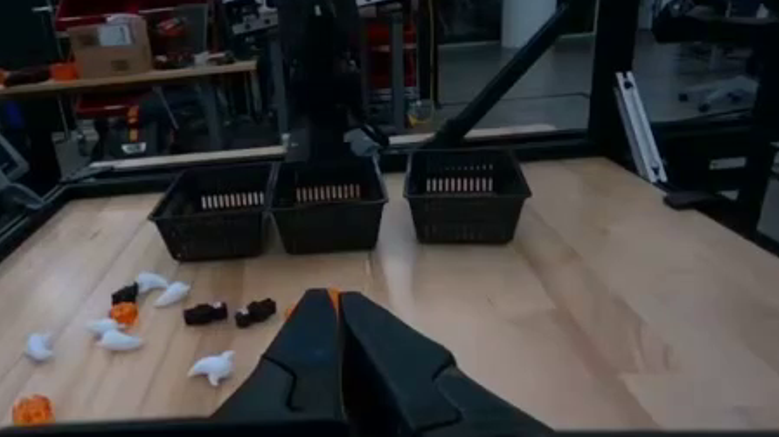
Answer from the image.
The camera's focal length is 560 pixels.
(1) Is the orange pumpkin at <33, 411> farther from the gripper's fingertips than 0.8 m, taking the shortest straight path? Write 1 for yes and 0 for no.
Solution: 0
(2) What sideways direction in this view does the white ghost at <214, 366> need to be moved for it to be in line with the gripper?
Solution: right
